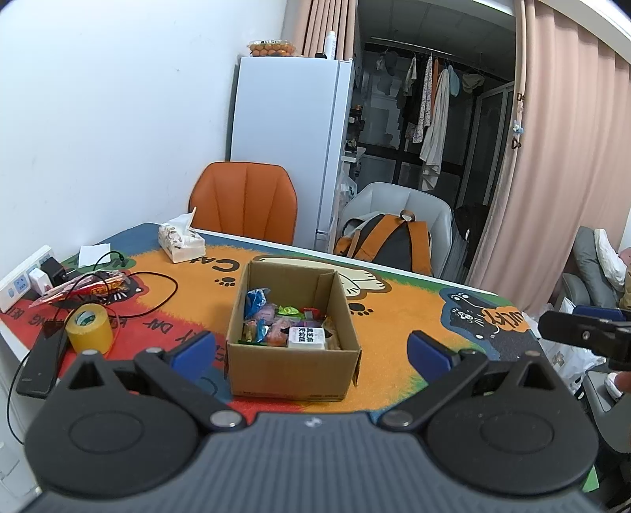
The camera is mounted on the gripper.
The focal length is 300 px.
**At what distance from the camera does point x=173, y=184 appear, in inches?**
Point x=173, y=184 sits about 40.4 in away.

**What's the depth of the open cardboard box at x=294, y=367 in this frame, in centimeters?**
I'd estimate 32.5 cm.

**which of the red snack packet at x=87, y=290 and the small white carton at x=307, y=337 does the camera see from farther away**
The red snack packet is deeper.

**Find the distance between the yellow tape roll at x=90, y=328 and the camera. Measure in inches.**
I'd say 13.2 in.

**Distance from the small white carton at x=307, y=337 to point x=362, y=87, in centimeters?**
roughly 358.9 cm

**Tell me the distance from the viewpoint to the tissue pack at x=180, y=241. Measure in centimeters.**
About 64.4 cm from the camera.

